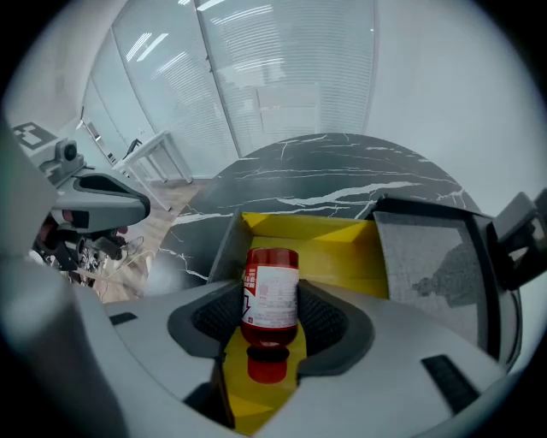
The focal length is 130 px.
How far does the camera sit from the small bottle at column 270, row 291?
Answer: Roughly 3.3 in from the viewpoint.
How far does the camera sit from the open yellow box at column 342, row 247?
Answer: Roughly 5.4 in from the viewpoint.
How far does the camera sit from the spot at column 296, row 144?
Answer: Roughly 12.2 in from the viewpoint.
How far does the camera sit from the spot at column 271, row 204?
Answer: Roughly 7.8 in from the viewpoint.
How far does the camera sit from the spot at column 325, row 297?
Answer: Roughly 2.5 in from the viewpoint.
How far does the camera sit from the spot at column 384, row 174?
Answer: Roughly 8.2 in from the viewpoint.
